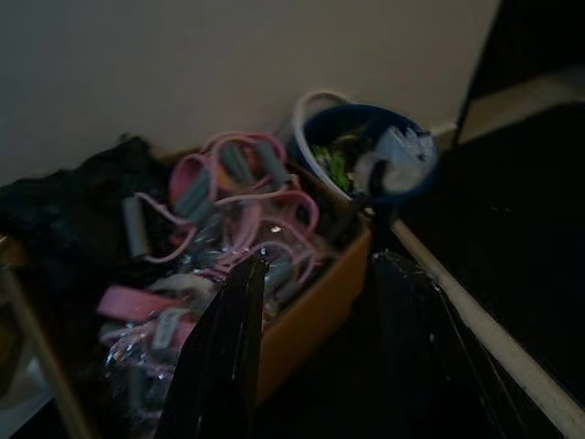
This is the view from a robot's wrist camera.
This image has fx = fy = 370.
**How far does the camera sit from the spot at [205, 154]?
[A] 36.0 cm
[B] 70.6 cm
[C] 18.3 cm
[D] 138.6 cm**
[B] 70.6 cm

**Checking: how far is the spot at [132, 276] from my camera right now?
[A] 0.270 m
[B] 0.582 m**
[B] 0.582 m

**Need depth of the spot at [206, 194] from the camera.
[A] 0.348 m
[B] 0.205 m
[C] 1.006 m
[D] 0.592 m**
[D] 0.592 m

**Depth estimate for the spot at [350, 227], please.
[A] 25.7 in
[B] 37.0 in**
[A] 25.7 in

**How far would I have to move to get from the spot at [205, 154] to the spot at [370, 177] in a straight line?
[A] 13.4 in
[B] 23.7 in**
[A] 13.4 in

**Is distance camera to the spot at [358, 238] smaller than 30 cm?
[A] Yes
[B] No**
[B] No

